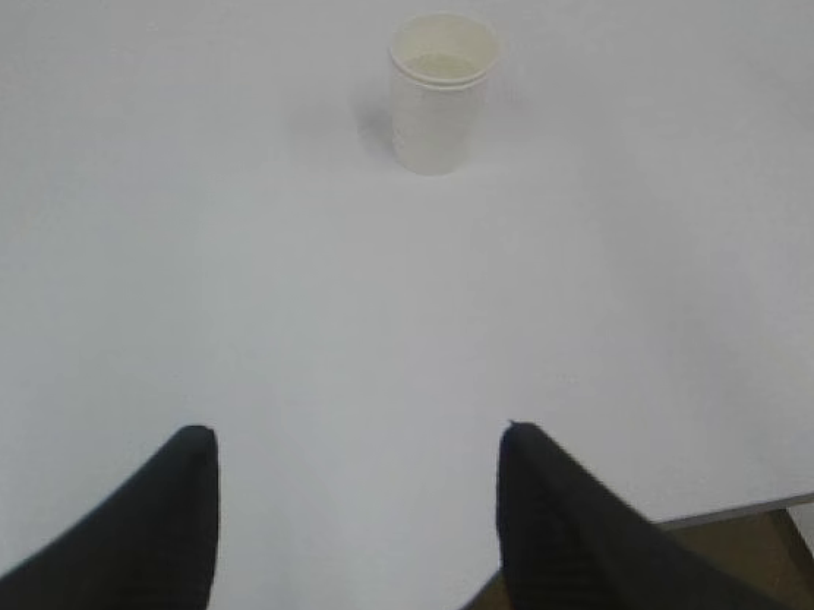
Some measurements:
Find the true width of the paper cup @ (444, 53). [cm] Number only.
5.8
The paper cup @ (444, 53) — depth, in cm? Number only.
47.4
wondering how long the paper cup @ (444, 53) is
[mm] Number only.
101
